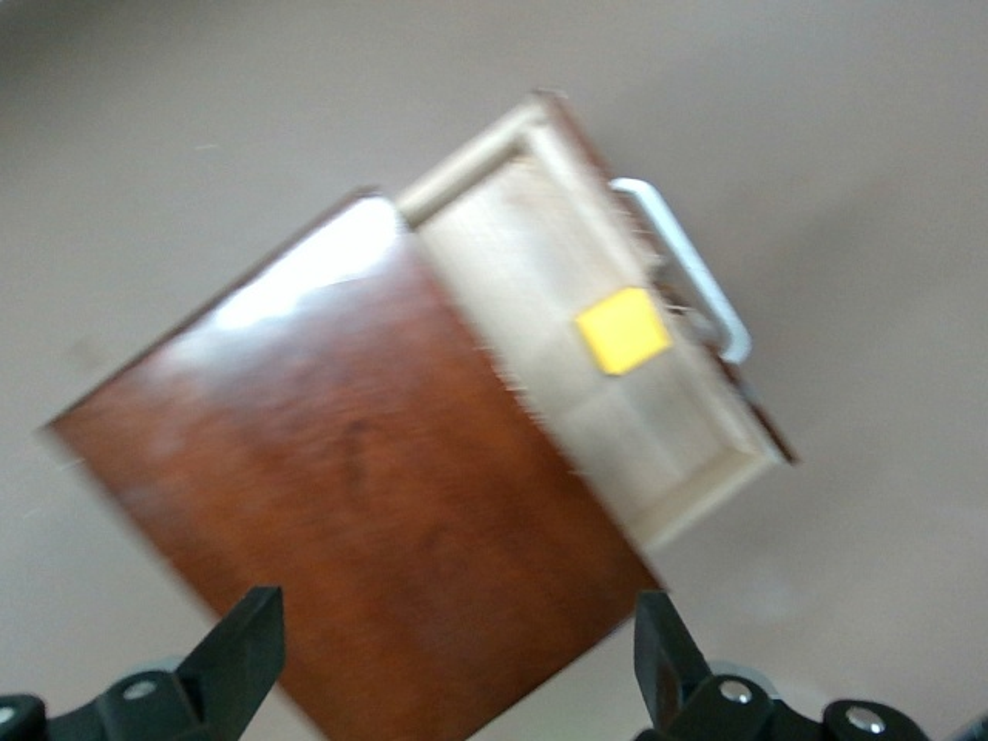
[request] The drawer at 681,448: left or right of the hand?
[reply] right
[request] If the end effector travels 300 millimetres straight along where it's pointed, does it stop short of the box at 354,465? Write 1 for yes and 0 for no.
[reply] 0
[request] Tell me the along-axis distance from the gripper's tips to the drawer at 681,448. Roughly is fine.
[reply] 340 millimetres
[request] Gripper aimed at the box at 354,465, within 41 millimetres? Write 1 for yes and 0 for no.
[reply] 0
